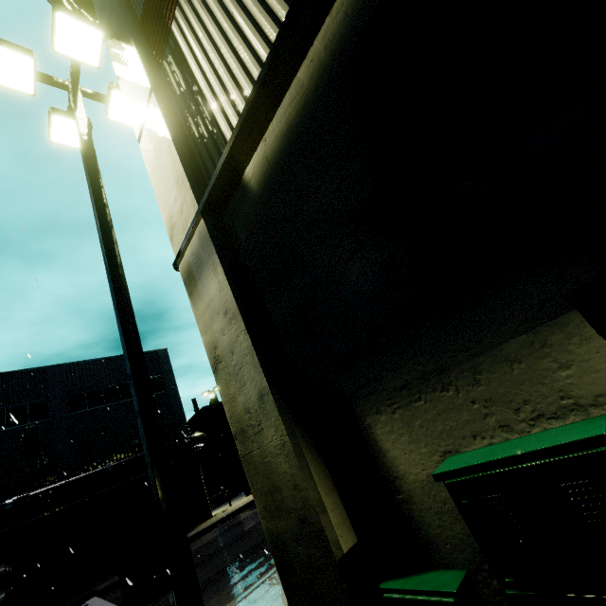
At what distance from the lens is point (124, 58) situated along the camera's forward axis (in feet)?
17.1

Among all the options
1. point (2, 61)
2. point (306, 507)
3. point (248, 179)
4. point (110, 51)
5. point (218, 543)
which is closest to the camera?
point (306, 507)

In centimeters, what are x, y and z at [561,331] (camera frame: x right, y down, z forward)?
(117, 13, 137)

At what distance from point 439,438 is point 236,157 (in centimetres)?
289

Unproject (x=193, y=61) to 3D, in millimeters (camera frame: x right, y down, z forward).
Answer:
(-1380, -3053, 3824)

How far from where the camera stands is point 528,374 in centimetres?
147

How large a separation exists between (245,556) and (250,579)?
2.72 metres

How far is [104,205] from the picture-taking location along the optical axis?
15.2 feet

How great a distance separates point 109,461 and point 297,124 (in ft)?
91.0

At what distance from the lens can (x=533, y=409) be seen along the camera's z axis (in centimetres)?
146

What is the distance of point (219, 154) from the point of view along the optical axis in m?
3.48

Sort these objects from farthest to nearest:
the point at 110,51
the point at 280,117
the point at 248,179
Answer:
1. the point at 110,51
2. the point at 248,179
3. the point at 280,117

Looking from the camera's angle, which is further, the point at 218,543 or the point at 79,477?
the point at 79,477

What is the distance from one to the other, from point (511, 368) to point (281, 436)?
70.6 inches

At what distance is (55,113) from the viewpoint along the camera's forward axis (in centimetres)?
602

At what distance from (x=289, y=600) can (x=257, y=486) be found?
3.01 ft

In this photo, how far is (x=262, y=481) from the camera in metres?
2.80

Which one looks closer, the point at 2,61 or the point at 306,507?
the point at 306,507

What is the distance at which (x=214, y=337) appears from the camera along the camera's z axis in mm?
3344

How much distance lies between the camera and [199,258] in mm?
3516

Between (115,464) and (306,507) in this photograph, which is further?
(115,464)

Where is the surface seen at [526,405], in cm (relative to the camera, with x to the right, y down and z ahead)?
(109, 50, 148)

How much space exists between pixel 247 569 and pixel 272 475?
911cm
